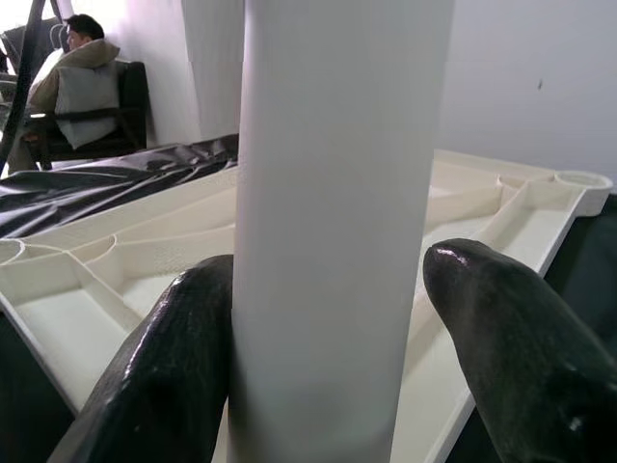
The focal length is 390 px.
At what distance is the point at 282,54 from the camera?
6.1 centimetres

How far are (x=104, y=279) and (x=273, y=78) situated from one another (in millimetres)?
243

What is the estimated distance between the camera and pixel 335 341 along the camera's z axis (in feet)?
0.214

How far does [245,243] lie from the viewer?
70mm

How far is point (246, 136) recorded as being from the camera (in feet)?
0.225

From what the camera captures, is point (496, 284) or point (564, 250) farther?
point (564, 250)

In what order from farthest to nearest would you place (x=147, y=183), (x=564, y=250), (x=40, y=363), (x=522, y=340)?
(x=147, y=183)
(x=564, y=250)
(x=40, y=363)
(x=522, y=340)

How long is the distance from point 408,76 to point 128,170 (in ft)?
1.630

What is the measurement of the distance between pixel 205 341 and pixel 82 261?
24.4 cm

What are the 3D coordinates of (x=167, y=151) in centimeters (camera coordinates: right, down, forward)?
(-19.8, -10.5, 54.9)

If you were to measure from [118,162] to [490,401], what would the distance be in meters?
0.546

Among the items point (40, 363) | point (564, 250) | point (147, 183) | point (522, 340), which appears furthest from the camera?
point (147, 183)

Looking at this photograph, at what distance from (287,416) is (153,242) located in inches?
9.37

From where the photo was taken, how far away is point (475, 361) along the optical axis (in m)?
0.072

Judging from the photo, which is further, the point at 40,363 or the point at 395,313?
the point at 40,363

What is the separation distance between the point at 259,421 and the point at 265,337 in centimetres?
1.6

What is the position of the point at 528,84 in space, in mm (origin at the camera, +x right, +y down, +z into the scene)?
(283, -182, 496)

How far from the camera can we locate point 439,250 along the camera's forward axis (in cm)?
9.1

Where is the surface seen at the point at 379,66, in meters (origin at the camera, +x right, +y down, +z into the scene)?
(0.011, -0.024, 0.059)

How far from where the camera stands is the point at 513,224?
0.357 meters

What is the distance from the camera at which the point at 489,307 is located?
2.77 inches

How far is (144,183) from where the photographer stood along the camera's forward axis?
45.6 centimetres

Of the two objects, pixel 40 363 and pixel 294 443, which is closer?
pixel 294 443
